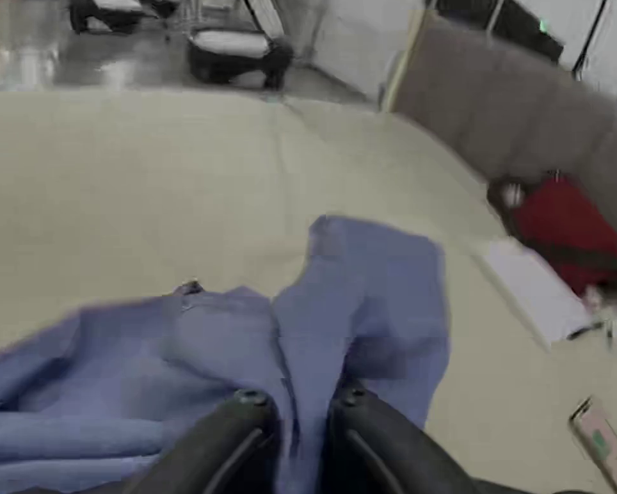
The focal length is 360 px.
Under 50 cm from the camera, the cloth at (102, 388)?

yes

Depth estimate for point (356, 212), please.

53.4 cm or so.

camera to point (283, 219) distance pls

Roughly 47.0 cm from the viewpoint.

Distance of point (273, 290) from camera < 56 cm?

yes

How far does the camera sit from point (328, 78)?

286.9 cm, roughly.

